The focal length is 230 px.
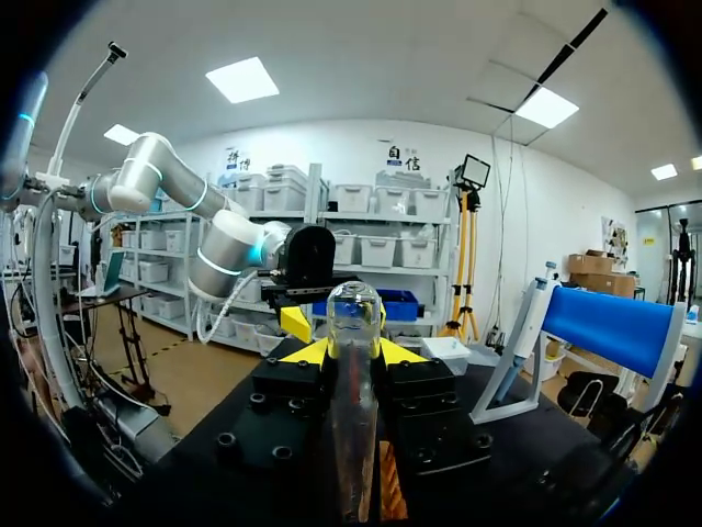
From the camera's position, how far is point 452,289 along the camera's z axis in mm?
1767

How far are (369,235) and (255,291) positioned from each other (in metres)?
1.197

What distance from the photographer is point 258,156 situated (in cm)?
245.4

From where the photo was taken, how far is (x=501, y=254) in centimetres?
226.9

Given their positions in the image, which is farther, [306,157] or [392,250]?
[306,157]

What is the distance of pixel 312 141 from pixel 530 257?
9.775 ft

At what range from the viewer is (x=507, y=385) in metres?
0.253

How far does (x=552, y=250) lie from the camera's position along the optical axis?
223.1 centimetres

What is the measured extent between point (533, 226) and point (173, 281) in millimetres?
4767

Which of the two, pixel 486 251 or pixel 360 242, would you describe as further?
pixel 486 251

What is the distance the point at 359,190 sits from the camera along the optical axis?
181.7 centimetres

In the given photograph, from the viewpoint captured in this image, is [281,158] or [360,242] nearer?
[360,242]

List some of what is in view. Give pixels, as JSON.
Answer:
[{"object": "test tube", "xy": [355, 405]}]

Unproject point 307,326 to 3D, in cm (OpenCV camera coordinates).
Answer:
(-4.5, 6.6, 20.7)

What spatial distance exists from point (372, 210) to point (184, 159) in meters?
2.947

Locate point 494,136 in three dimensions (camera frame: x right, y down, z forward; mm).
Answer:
(1755, -1515, 2264)

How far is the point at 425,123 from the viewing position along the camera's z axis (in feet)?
7.633

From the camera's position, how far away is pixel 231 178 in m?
2.466
